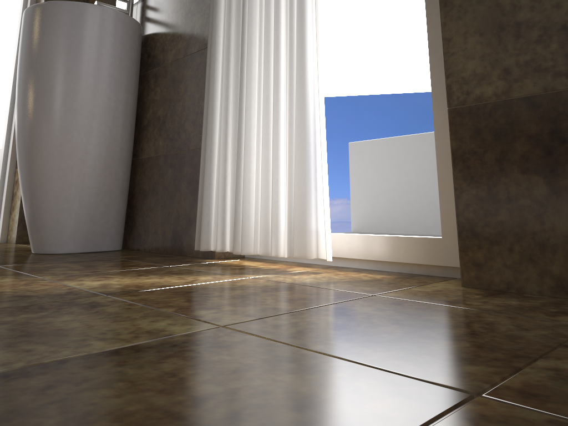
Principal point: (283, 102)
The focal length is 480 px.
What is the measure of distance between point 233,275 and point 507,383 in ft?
2.59

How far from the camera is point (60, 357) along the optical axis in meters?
0.48

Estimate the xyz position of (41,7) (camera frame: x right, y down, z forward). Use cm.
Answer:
(-89, -35, 176)

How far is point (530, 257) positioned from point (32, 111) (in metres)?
1.59

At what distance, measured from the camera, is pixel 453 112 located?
39.4 inches

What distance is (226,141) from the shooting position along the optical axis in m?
1.45

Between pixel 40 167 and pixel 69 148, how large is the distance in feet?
0.37

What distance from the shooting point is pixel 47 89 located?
1.70 m

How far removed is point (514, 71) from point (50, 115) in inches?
58.1

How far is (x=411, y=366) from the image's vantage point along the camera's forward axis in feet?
1.48

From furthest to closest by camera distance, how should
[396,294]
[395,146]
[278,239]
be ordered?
1. [395,146]
2. [278,239]
3. [396,294]

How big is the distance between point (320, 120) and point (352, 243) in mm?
336

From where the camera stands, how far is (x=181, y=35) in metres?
1.84

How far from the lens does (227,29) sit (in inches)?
60.7

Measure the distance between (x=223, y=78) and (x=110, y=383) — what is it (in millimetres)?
1149

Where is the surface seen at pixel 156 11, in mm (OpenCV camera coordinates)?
(-540, -386, 2025)

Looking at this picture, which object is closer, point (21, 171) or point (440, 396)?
point (440, 396)

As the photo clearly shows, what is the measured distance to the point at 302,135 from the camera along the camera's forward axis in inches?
48.2

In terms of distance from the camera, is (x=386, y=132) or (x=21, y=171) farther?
(x=386, y=132)

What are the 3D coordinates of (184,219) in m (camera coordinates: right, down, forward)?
(-0.34, 0.40, 1.64)

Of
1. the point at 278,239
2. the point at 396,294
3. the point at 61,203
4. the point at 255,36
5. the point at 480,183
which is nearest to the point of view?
the point at 396,294

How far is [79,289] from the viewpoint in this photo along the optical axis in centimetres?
91

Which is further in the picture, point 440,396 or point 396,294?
point 396,294
